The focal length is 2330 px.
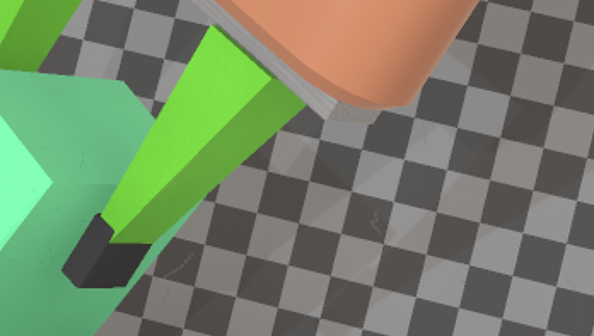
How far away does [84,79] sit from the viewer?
0.576m

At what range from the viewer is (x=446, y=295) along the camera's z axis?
0.660 meters

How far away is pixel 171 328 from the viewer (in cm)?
66.5

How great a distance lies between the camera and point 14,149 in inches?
20.77

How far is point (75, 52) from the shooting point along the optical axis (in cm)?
67.6

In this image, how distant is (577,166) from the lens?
660 mm

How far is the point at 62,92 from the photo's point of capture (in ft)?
1.843

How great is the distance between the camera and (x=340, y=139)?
0.667 metres
